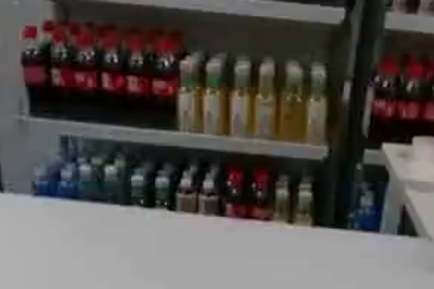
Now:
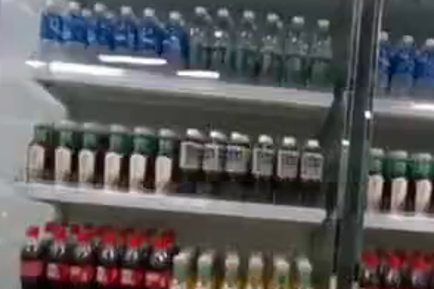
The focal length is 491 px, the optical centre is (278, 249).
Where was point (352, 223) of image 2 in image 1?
[371, 26]
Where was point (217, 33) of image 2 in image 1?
out of view
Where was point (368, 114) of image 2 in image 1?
out of view
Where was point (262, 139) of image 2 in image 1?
out of view
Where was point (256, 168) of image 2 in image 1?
out of view
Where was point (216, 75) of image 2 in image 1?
out of view
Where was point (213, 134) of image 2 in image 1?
out of view
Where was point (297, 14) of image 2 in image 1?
out of view
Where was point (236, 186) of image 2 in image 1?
out of view
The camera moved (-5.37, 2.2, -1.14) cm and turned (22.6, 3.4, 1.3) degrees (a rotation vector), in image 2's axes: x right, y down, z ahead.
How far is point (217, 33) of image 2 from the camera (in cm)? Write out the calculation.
Match in image 1: out of view, so can't triangulate
Depth by eye: about 143.3 cm
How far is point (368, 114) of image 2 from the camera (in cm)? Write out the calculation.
Match in image 1: out of view, so can't triangulate
Depth by eye: about 127.9 cm
